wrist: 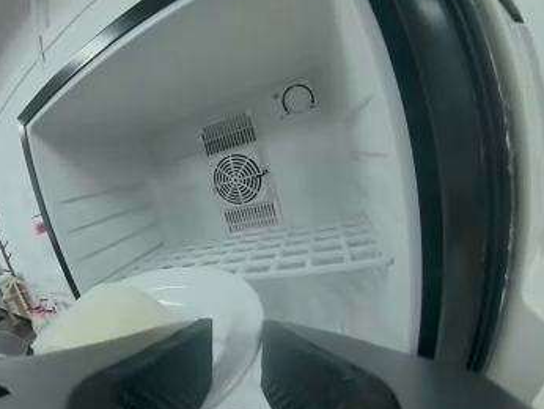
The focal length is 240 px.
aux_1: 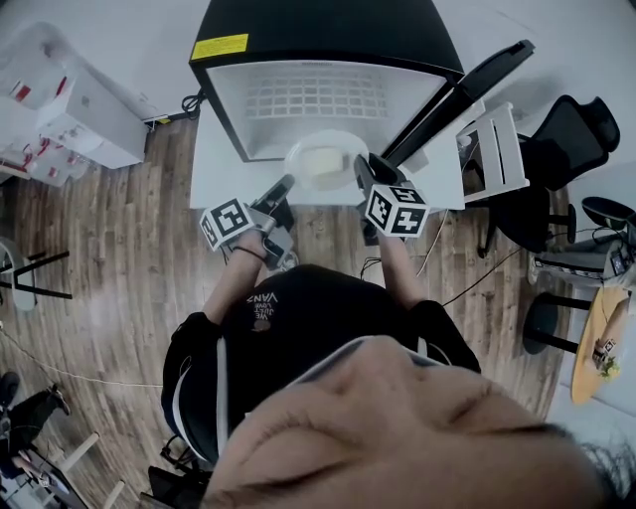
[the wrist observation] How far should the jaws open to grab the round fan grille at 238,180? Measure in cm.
Approximately 8.0 cm.
